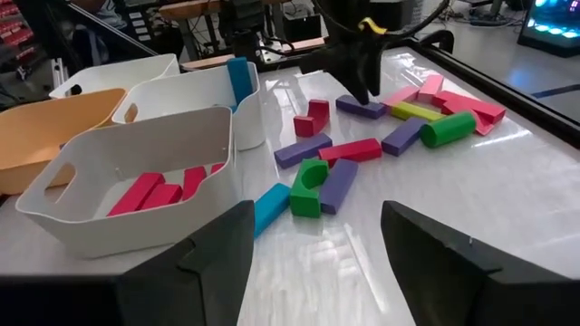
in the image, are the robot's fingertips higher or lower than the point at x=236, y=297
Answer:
Higher.
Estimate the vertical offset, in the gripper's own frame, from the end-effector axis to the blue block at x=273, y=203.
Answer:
Down 95 mm.
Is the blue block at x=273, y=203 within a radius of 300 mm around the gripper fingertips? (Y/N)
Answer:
Y.
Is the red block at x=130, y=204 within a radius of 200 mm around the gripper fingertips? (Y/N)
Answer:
N.
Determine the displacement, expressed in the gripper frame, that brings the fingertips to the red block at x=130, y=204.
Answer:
Left 193 mm, down 106 mm, forward 200 mm.
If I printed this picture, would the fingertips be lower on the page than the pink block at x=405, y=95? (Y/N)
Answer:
Y.
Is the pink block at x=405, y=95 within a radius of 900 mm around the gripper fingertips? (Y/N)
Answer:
Y.
